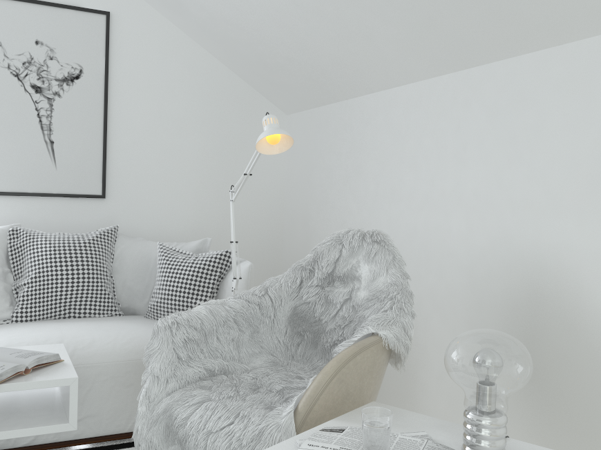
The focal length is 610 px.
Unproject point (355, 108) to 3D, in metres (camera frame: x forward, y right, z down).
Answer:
(3.27, 0.29, -0.63)

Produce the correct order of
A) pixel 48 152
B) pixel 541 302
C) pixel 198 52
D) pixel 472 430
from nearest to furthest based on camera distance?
pixel 472 430 < pixel 541 302 < pixel 48 152 < pixel 198 52

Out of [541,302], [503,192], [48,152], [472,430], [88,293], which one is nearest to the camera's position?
[472,430]

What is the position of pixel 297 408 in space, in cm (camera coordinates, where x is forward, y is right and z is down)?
(159, -1, 48)

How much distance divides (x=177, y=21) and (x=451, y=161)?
194cm

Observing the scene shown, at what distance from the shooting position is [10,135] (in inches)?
130

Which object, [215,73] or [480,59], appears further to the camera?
[215,73]

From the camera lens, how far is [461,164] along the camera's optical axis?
252 centimetres

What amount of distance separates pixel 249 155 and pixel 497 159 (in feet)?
6.34

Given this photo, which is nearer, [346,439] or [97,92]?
[346,439]

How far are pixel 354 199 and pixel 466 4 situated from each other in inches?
52.0

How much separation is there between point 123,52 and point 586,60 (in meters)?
2.55

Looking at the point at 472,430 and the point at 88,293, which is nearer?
the point at 472,430

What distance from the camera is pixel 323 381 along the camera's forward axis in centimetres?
159

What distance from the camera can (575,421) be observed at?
2.02 m

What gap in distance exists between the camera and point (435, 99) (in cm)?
267

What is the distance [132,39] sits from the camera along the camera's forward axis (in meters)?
3.57

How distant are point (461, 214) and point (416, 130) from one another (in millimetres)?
491

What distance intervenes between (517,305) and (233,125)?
223cm

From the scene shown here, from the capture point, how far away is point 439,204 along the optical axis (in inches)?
104

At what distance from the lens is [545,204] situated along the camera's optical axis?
84.2 inches

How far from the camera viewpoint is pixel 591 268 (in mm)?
1972

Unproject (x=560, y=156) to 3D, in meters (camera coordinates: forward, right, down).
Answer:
(2.08, 0.88, -0.23)
